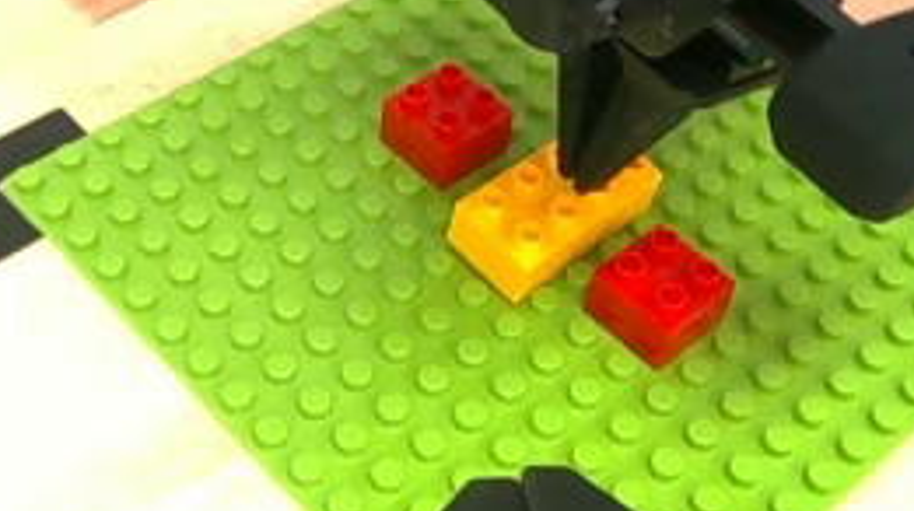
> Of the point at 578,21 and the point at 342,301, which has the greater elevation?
point at 578,21
